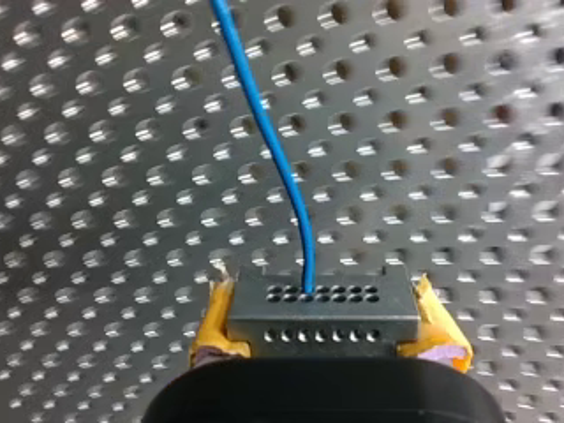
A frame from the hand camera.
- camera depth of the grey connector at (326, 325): 11.3 centimetres
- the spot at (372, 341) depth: 11.4 centimetres
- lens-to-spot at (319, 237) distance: 23.4 centimetres
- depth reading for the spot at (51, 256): 25.8 centimetres
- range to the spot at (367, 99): 20.6 centimetres
